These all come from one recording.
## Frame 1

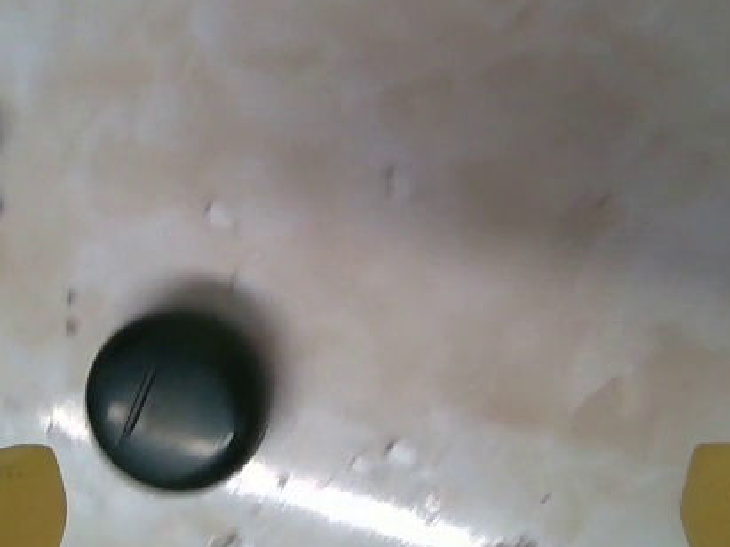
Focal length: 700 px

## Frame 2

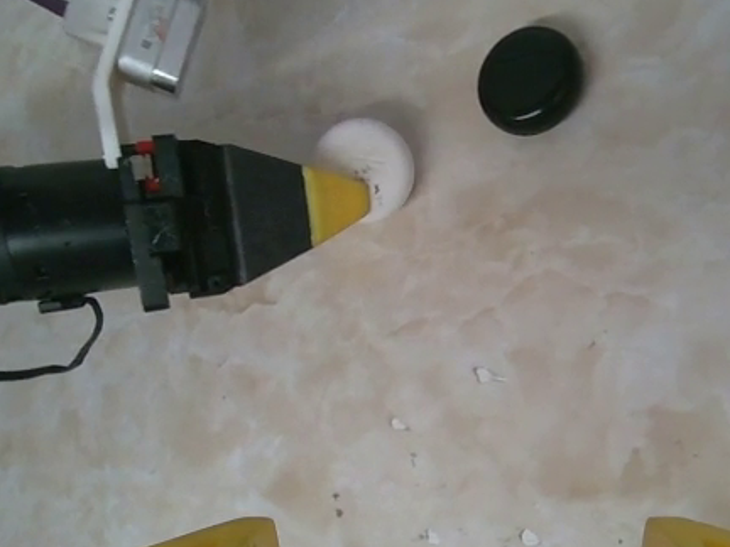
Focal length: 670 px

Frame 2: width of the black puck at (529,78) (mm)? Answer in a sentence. The black puck at (529,78) is roughly 48 millimeters across.
